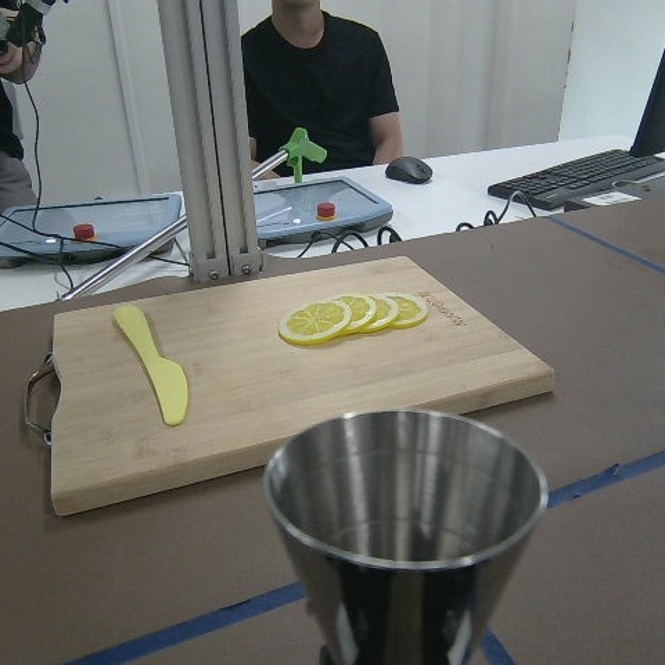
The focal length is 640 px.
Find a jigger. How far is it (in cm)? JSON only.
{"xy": [405, 511], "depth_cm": 14.2}
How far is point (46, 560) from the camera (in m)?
0.332
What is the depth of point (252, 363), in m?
0.464
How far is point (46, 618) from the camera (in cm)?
30.1
